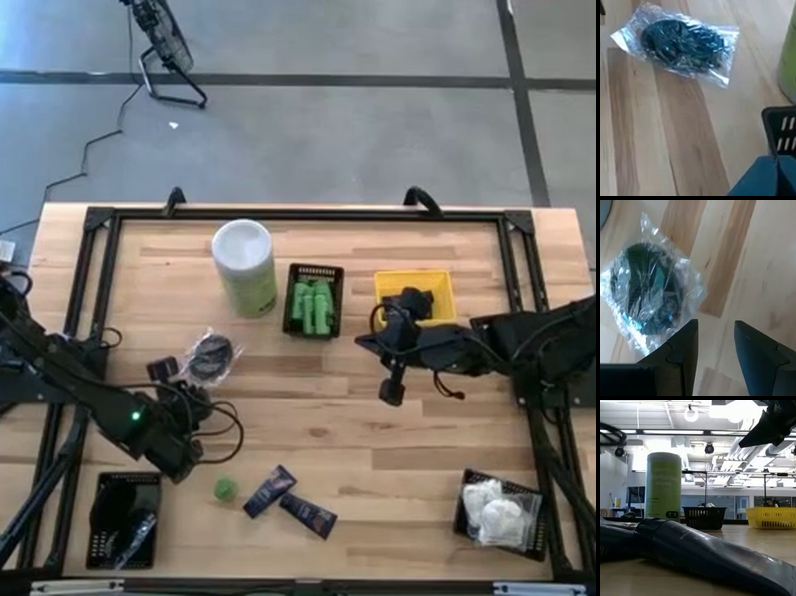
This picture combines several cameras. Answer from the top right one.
What is the distance between the camera and the spot at pixel (625, 182)? Roughly is fine. 31 cm
How far does the spot at pixel (653, 53) lie from the point of view of this shot? Roughly is fine. 41 cm
Which one is less deep in the scene, the spot at pixel (715, 49) or the spot at pixel (685, 151)? the spot at pixel (685, 151)
The spot at pixel (715, 49) and the spot at pixel (685, 151): distance? Roughly is fine. 14 cm
distance from camera to the spot at pixel (609, 104)? Roughly is fine. 36 cm
How distant is the spot at pixel (704, 89) from the spot at pixel (637, 115)? Roughly is fine. 7 cm
What depth would a depth sensor at the camera report for the spot at pixel (704, 89)? Roughly is fine. 38 cm
